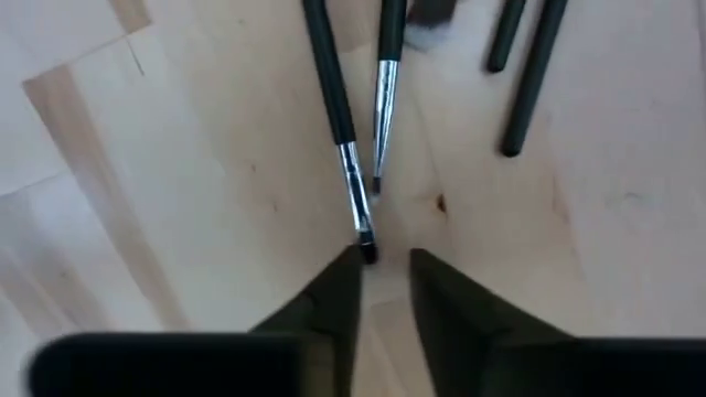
What depth does the camera see the spot at x=76, y=90 at? Reply in plain English. Answer: The depth at the spot at x=76, y=90 is 3.5 in.
Now find how far the spot at x=506, y=133 is from the spot at x=598, y=84. Reply in plain English. Answer: The spot at x=506, y=133 lies at a distance from the spot at x=598, y=84 of about 0.9 in.
What's the camera's distance to the spot at x=247, y=317? Reply in plain English. Answer: The depth at the spot at x=247, y=317 is 4.1 in.
How far is the spot at x=506, y=133 from where the picture was taken? Reply in plain English. Answer: The camera's distance to the spot at x=506, y=133 comes out to 3.4 in.
Estimate how far from the lens the spot at x=598, y=84 is. Reply in plain English. Answer: Relative to the camera, the spot at x=598, y=84 sits at a depth of 3.3 in.
